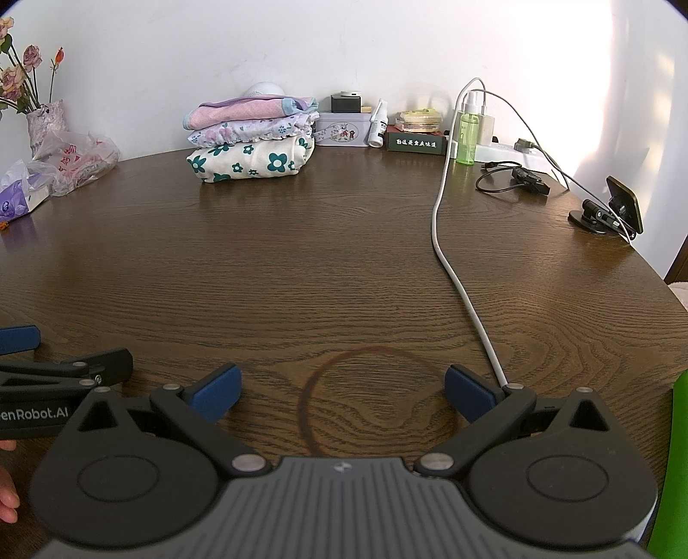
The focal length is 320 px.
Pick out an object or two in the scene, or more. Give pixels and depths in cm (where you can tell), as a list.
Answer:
- white cable [437, 248]
- stand [619, 211]
- brown wooden table [280, 258]: 25.2 cm

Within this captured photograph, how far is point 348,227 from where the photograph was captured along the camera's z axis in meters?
0.294

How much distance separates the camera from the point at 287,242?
27.2 centimetres

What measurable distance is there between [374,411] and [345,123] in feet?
1.741

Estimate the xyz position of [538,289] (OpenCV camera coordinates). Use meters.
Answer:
(0.156, -0.003, 0.224)

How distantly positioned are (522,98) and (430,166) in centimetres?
32.1

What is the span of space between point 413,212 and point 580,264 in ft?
0.611

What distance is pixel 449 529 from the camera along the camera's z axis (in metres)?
0.035

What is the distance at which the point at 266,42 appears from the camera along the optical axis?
1.616 feet

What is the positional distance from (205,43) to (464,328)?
29.15 inches

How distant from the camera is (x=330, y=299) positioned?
213 mm

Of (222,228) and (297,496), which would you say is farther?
(222,228)

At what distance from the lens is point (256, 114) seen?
341 mm

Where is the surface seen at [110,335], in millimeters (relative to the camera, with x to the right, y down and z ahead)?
(-164, 29, 179)

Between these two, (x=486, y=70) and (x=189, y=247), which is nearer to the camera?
(x=189, y=247)

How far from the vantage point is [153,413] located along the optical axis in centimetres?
7.2

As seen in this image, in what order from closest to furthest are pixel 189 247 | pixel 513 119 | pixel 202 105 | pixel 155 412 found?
1. pixel 155 412
2. pixel 189 247
3. pixel 202 105
4. pixel 513 119

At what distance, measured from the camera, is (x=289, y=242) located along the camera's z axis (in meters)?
0.272
